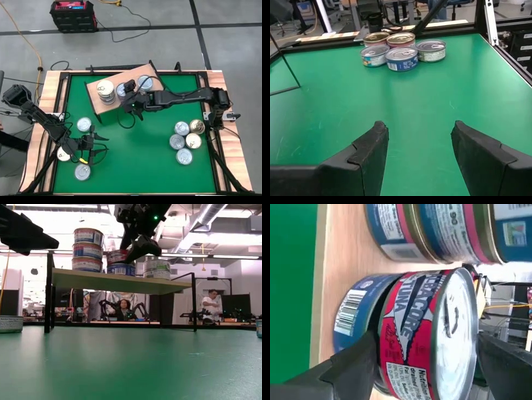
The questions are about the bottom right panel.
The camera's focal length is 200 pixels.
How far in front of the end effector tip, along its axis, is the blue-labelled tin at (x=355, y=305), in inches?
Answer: approximately 0.6 in
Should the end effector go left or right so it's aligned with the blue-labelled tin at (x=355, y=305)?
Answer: left
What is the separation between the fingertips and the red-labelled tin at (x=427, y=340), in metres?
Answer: approximately 0.019 m
